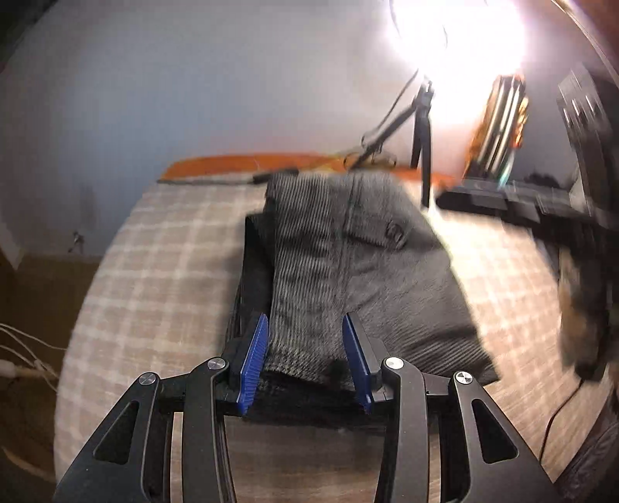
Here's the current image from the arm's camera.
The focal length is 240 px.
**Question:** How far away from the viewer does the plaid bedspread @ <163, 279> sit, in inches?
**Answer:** 8.9 in

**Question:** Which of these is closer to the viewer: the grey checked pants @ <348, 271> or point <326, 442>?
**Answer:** point <326, 442>

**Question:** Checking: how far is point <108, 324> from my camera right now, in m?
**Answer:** 0.181 m

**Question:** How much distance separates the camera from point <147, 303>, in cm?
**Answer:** 20.4 cm

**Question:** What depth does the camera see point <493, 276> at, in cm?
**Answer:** 26.2 cm

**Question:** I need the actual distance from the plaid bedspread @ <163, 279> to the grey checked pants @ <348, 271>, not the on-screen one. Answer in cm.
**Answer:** 19.3 cm

